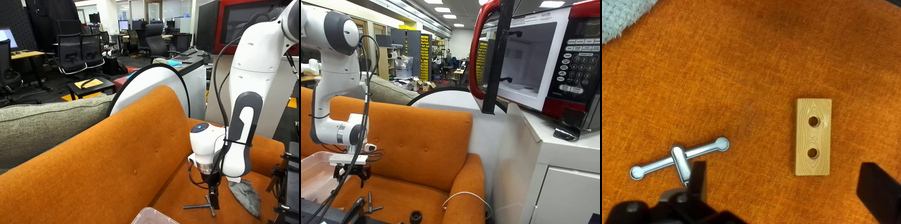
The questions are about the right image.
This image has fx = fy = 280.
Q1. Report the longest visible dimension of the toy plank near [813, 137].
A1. 88 millimeters, roughly.

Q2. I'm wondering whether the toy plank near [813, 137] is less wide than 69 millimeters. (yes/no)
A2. yes

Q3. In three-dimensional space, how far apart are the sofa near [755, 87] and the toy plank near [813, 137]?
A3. Close to 87 millimeters.

